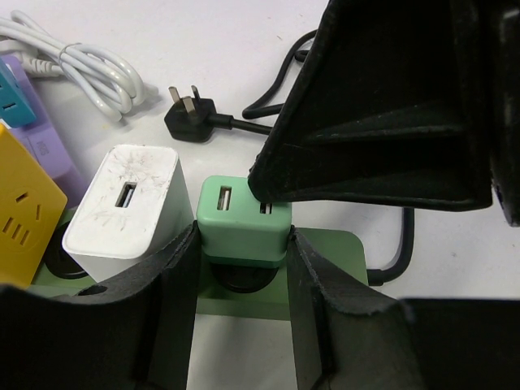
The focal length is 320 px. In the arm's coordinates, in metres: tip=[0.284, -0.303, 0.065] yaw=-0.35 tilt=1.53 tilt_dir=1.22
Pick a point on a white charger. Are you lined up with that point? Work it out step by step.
White charger: at (122, 211)
Where the gripper would land if lowered straight down: (246, 234)
Gap right in the image ≈ -0.045 m
Gap up in the image ≈ -0.010 m, ignoring height (the point only appears above the landing spot because of the viewpoint)
Image right, in the arm's axes = (cos(yaw), sin(yaw)) = (cos(-0.35), sin(-0.35)) = (0.939, -0.343)
Image up, in the arm's axes = (-sin(yaw), cos(yaw)) = (0.343, 0.939)
Move = gap right · image right + gap up · image up = -0.045 · (0.939, -0.343) + (-0.010) · (0.343, 0.939) = (-0.046, 0.006) m
New position = tip + move = (0.284, -0.303) + (-0.046, 0.006) = (0.238, -0.297) m
Distance to move = √((-0.046)² + 0.006²) = 0.046 m
Lined up (within 0.02 m)? 0.046 ≥ 0.02, so no
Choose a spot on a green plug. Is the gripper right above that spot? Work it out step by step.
Green plug: at (244, 218)
Where the gripper would land if lowered straight down: (246, 234)
Gap right in the image ≈ -0.001 m
Gap up in the image ≈ -0.004 m
Image right, in the arm's axes = (cos(yaw), sin(yaw)) = (cos(-0.35), sin(-0.35)) = (0.939, -0.343)
Image up, in the arm's axes = (-sin(yaw), cos(yaw)) = (0.343, 0.939)
Move = gap right · image right + gap up · image up = -0.001 · (0.939, -0.343) + (-0.004) · (0.343, 0.939) = (-0.002, -0.003) m
New position = tip + move = (0.284, -0.303) + (-0.002, -0.003) = (0.282, -0.306) m
Distance to move = √((-0.002)² + (-0.003)²) = 0.004 m
Lined up (within 0.02 m)? 0.004 < 0.02, so yes
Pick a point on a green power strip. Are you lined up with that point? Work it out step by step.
Green power strip: at (335, 253)
Where the gripper would land if lowered straight down: (246, 234)
Gap right in the image ≈ 0.049 m
Gap up in the image ≈ 0.005 m, ignoring height (the point only appears below the landing spot because of the viewpoint)
Image right, in the arm's axes = (cos(yaw), sin(yaw)) = (cos(-0.35), sin(-0.35)) = (0.939, -0.343)
Image up, in the arm's axes = (-sin(yaw), cos(yaw)) = (0.343, 0.939)
Move = gap right · image right + gap up · image up = 0.049 · (0.939, -0.343) + 0.005 · (0.343, 0.939) = (0.048, -0.012) m
New position = tip + move = (0.284, -0.303) + (0.048, -0.012) = (0.332, -0.315) m
Distance to move = √(0.048² + (-0.012)²) = 0.049 m
Lined up (within 0.02 m)? 0.049 ≥ 0.02, so no
